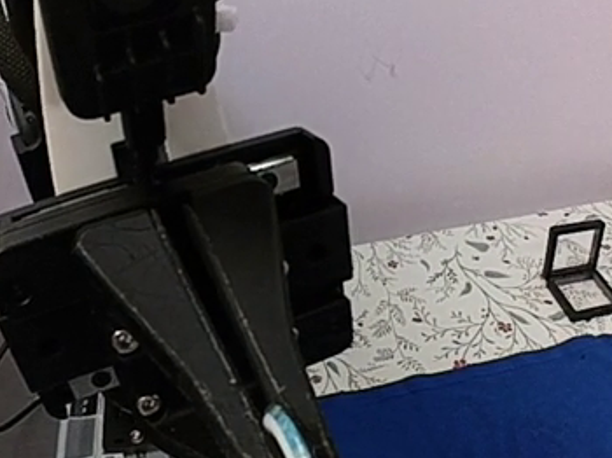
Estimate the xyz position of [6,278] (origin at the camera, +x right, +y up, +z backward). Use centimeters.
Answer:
(-7.0, -1.1, -12.8)

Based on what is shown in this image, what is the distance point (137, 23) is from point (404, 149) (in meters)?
0.671

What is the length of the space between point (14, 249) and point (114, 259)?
26 mm

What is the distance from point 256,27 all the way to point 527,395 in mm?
480

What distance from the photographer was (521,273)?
67.0cm

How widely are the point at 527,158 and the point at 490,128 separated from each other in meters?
0.082

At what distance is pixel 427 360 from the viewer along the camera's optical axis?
1.867 ft

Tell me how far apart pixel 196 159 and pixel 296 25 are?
0.535 meters

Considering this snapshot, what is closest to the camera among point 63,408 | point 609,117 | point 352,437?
point 63,408

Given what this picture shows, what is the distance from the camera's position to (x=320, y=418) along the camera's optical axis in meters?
0.104

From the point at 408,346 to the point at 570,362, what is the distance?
0.166m

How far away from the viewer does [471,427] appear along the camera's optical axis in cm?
49.1

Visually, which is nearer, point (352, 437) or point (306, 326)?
point (306, 326)

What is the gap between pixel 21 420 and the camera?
1.754 ft

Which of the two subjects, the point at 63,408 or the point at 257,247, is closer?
the point at 257,247

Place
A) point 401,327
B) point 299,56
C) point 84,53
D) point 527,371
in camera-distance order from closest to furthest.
point 84,53 → point 527,371 → point 401,327 → point 299,56

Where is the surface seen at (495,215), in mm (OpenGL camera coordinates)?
(277, 20, -844)

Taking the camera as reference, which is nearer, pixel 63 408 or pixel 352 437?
pixel 63 408

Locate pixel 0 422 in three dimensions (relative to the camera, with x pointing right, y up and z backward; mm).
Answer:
(-313, -194, -533)

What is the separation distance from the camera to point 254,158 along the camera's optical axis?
0.167 metres

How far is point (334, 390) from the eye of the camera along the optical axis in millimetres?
547

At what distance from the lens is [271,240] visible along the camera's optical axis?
12.8 centimetres

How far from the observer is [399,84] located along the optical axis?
710 mm
